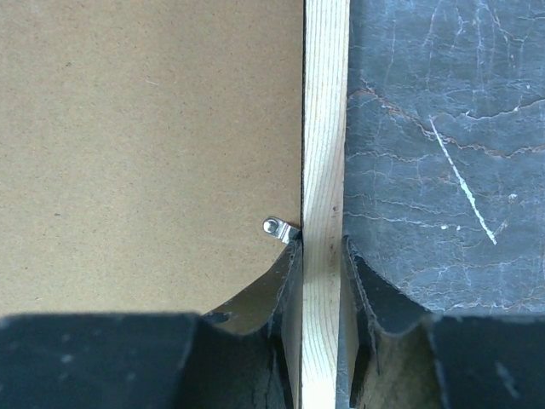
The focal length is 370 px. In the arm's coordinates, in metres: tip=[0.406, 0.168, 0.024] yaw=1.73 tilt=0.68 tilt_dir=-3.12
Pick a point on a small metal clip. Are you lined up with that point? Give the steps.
Small metal clip: at (276, 226)
Where the gripper would land if it went straight down: (320, 242)
Offset right in the image ≈ -0.018 m
Offset up in the image ≈ 0.006 m
Image right, in the arm's axes = (cos(yaw), sin(yaw)) = (cos(1.73), sin(1.73)) = (-0.159, 0.987)
Image up, in the arm's axes = (-sin(yaw), cos(yaw)) = (-0.987, -0.159)
Move = offset right * image right + offset up * image up = -0.018 * (-0.159, 0.987) + 0.006 * (-0.987, -0.159) = (-0.003, -0.019) m
New position = tip + move = (0.406, 0.168) + (-0.003, -0.019) = (0.403, 0.149) m
Length of the move = sqrt((-0.003)^2 + (-0.019)^2) = 0.019 m
Lined up (within 0.02 m)? 0.019 < 0.02, so yes
